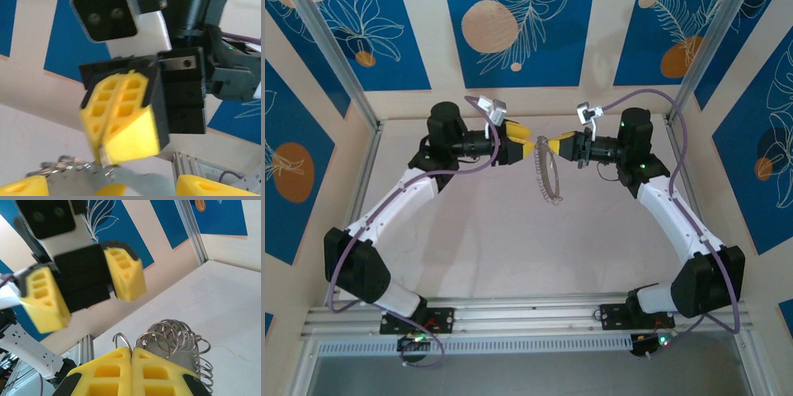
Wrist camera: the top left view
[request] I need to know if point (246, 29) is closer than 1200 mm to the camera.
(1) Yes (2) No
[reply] 1
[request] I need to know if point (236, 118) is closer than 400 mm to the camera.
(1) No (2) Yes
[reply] 1
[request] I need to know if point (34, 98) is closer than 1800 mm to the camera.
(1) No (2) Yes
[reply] 2
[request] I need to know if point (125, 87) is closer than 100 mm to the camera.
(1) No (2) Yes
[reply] 1
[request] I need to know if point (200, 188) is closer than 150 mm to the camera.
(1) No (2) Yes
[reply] 2
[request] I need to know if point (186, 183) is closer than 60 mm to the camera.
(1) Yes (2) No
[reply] 2
